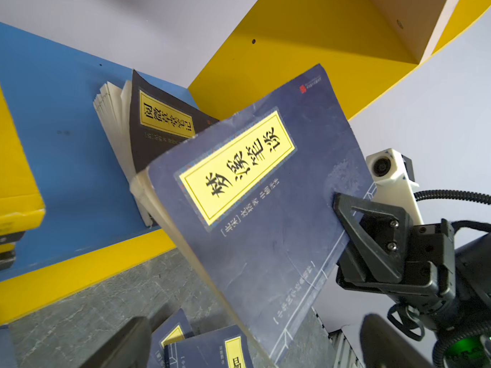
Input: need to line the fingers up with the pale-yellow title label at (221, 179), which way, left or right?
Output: left
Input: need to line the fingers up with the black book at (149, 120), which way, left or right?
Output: left
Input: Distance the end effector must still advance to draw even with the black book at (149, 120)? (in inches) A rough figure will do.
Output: 7in
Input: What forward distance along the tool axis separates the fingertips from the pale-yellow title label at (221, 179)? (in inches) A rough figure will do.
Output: 2in
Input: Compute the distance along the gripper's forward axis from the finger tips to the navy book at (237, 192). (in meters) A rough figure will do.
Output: 0.06m
